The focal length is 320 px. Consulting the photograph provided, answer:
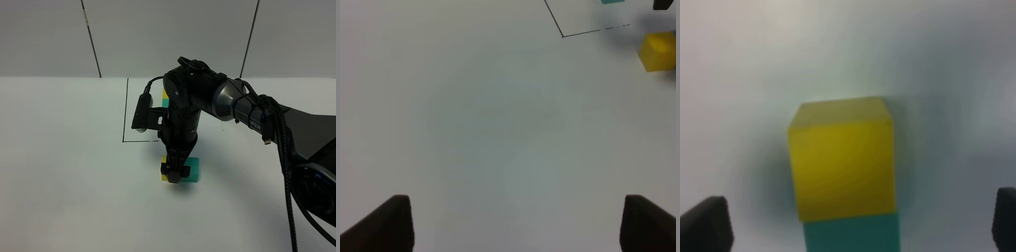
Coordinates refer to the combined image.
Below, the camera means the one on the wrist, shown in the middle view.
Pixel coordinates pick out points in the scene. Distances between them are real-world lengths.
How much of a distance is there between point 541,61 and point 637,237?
432 mm

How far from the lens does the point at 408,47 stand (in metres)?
0.53

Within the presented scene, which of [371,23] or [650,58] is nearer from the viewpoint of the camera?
[650,58]

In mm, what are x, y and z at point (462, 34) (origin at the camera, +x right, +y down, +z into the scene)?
(-84, -162, 554)

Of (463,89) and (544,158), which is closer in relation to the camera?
(544,158)

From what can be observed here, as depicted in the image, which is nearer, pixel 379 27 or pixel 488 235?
pixel 488 235

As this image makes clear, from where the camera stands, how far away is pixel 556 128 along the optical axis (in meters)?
0.42

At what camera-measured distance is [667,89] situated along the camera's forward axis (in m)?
0.47

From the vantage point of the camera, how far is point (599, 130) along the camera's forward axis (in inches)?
16.51

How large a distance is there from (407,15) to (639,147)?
18.14 inches

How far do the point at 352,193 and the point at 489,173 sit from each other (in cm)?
15.6

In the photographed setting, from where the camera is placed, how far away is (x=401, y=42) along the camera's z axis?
0.54 m

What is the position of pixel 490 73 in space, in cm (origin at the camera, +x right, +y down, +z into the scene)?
(-3.2, -8.4, 49.0)

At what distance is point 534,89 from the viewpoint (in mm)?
468

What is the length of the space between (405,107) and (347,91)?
97 millimetres

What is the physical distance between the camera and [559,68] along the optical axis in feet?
1.63

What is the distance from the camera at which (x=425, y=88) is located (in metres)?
0.47
